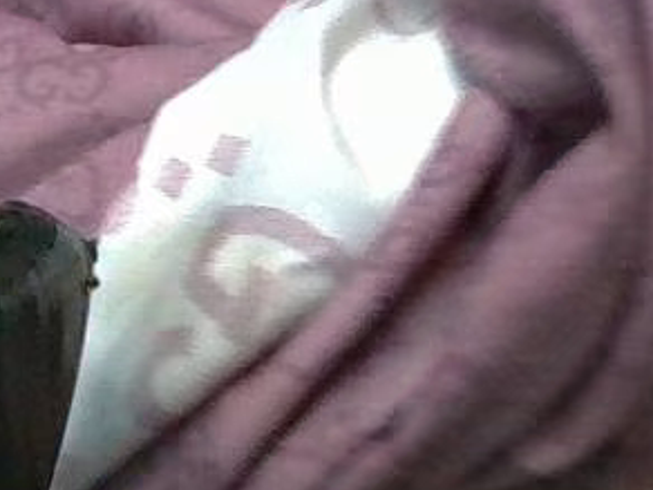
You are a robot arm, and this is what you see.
Seen from the camera, the spot at pixel column 150, row 332 lies at a depth of 0.123 metres.
In this image, the depth of the spot at pixel column 57, row 350 is roughly 0.093 metres.
Of the spot at pixel column 226, row 229 and the spot at pixel column 70, row 240, the one farther from the camera is the spot at pixel column 226, row 229.
The Euclidean distance from the spot at pixel column 70, row 240 to the spot at pixel column 150, row 332 measures 0.026 metres.
The camera sees the spot at pixel column 448, row 135 at a depth of 0.122 metres.
The range from the camera to the spot at pixel column 256, row 455 is 0.119 metres.
